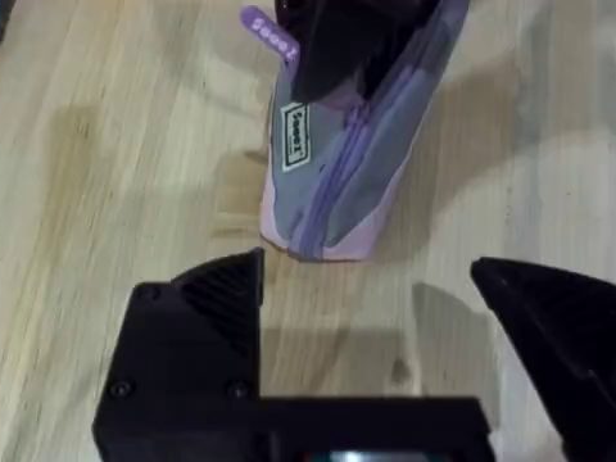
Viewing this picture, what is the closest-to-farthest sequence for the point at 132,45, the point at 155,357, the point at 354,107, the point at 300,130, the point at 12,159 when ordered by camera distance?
the point at 155,357 < the point at 354,107 < the point at 300,130 < the point at 12,159 < the point at 132,45

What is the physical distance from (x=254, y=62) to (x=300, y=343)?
19.8 cm

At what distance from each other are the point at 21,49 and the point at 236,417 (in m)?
0.342

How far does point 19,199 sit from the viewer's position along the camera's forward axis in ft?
0.969

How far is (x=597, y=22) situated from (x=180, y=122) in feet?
1.004

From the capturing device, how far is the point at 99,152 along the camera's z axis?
12.12 inches

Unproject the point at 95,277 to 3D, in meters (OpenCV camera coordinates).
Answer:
(-0.135, 0.030, 0.285)

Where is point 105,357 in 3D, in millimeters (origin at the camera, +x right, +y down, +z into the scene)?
(-123, 77, 273)

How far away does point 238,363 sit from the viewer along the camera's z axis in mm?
126

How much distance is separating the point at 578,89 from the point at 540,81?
0.025 meters

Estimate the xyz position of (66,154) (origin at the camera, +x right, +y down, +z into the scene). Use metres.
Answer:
(-0.165, -0.052, 0.306)

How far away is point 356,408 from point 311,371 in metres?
0.181

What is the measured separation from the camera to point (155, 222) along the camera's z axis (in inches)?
11.71

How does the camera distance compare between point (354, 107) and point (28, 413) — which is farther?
point (28, 413)

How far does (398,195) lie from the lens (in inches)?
12.31

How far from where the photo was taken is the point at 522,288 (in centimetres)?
17.9

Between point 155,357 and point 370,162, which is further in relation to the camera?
point 370,162

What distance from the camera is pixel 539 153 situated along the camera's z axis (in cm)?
32.7

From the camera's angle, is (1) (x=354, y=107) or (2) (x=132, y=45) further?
(2) (x=132, y=45)

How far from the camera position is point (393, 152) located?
0.243 metres

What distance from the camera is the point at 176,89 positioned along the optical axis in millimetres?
324

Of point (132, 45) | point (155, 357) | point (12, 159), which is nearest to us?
point (155, 357)

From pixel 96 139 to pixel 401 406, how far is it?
11.13 inches
